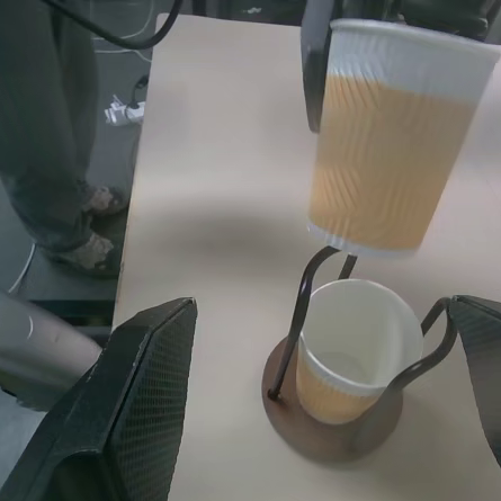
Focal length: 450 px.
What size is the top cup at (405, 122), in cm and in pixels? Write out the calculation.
Physical size: about 8.6 cm
Edges: (390, 253), (416, 30)
Size in the image = sqrt((416 - 390)^2 + (253 - 30)^2) = 225 px
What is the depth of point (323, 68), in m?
0.190
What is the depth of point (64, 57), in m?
0.846
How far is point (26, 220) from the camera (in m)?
1.021
